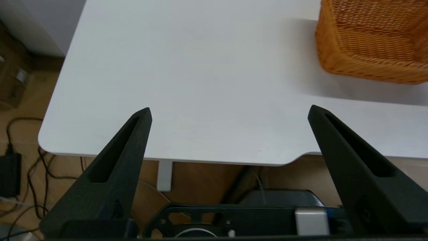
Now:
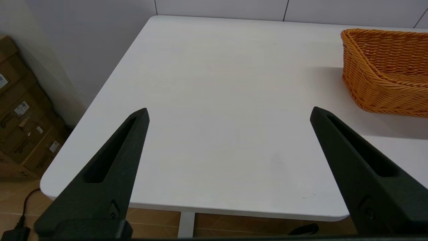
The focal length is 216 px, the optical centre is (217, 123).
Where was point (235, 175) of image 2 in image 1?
[207, 133]
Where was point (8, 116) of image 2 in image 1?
out of view
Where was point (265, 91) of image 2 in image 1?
[240, 47]
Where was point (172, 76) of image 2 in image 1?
[147, 25]
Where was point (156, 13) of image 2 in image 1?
out of view
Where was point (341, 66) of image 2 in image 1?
[315, 19]
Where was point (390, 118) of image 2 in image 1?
[344, 80]
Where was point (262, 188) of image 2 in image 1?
[228, 143]
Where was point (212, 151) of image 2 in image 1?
[188, 111]
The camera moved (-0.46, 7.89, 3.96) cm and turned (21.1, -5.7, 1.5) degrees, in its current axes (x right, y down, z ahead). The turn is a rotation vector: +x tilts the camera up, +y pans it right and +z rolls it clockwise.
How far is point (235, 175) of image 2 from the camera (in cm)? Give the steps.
Same point in image 1: (207, 133)
Lens distortion: small
With the camera's turn undone = (207, 133) rotated by (-21.1, 5.7, -1.5) degrees = (230, 218)
Shift in y = 218 - 175 = 43 px
Pixels from centre = 218 - 123 = 95 px
Depth = (focal length * move down - pixels from centre * move ahead) / shift = (216 * 7.89 - 95 * 3.96) / 43 = (1704.24 - 376.2) / 43 = 1328.04 / 43 = 30.9 cm
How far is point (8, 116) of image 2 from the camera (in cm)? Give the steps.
Same point in image 1: out of view, so can't triangulate
Estimated depth: about 89.3 cm
